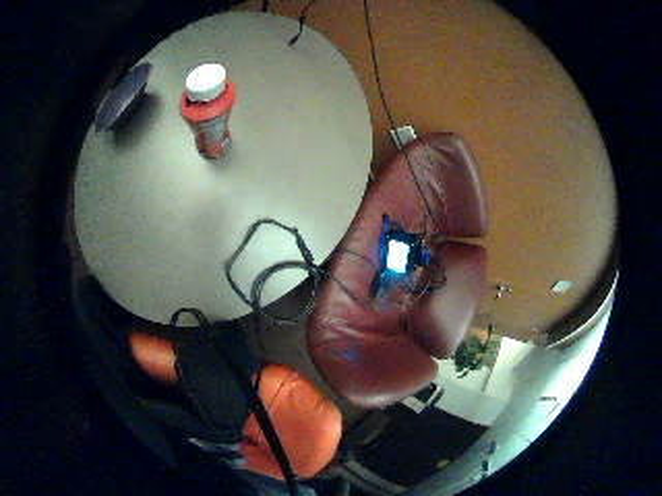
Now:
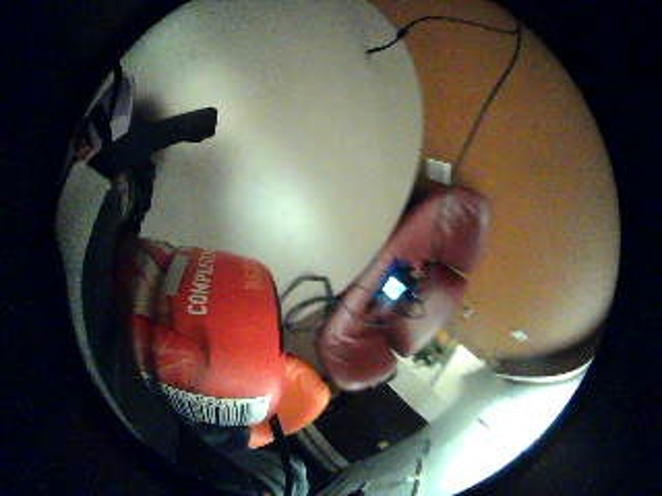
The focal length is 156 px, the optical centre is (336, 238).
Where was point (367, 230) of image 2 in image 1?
[335, 173]
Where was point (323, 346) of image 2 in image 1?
[317, 342]
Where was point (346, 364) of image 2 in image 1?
[357, 369]
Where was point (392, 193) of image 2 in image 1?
[354, 141]
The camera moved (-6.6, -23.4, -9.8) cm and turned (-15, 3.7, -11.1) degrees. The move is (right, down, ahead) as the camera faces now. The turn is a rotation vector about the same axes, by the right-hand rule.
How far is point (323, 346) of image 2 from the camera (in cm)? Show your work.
Same point in image 1: (317, 342)
Lens distortion: too large to triangulate
Depth by eye ≈ 47.6 cm
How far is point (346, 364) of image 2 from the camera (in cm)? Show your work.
Same point in image 1: (357, 369)
Lens distortion: too large to triangulate
Depth by eye ≈ 47.9 cm
